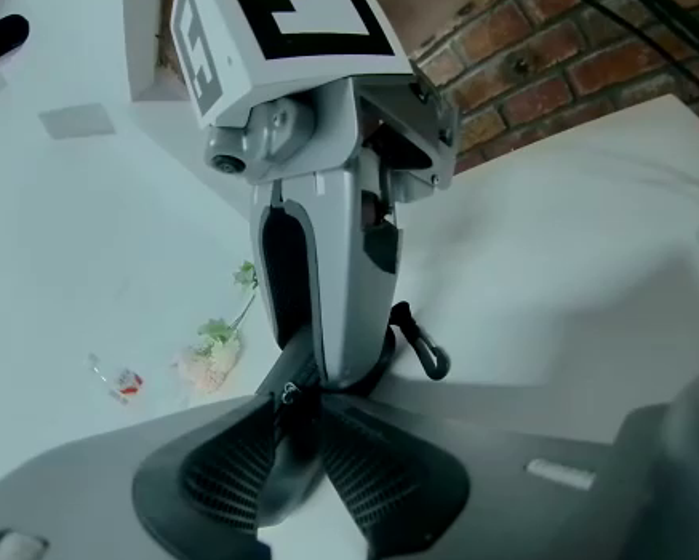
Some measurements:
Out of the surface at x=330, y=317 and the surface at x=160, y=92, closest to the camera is the surface at x=330, y=317.
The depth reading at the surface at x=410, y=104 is 100 millimeters.
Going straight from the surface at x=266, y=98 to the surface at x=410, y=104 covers 66 millimeters.
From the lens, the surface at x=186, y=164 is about 519 millimeters away.
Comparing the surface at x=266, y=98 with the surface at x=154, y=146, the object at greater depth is the surface at x=154, y=146.
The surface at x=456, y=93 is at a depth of 336 millimeters.
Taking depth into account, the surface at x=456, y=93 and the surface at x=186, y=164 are 646 millimeters apart.
